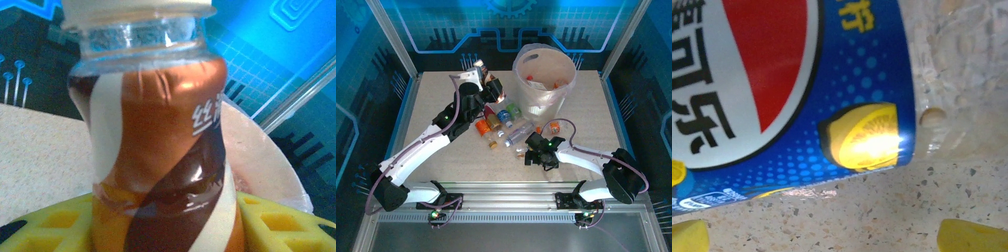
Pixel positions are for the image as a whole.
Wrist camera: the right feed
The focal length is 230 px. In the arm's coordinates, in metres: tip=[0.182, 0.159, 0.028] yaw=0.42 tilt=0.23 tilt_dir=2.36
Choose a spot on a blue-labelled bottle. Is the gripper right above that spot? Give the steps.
Blue-labelled bottle: pixel (776, 89)
Where the gripper would land: (825, 206)
Error right in the image ~ -0.004 m
Error up in the image ~ 0.057 m
Image right, in the arm's axes = (cos(yaw), sin(yaw)) = (cos(0.42), sin(0.42)) = (0.913, 0.408)
Image up, in the arm's axes = (-sin(yaw), cos(yaw)) = (-0.408, 0.913)
Move = error right * image right + error up * image up = -0.004 * (0.913, 0.408) + 0.057 * (-0.408, 0.913) = (-0.027, 0.050) m
Target = tip + move = (0.182, 0.159) + (-0.027, 0.050) = (0.155, 0.209) m
Length of the move = sqrt((-0.027)**2 + 0.050**2) = 0.057 m
Lined up (within 0.02 m)? 0.057 >= 0.02, so no
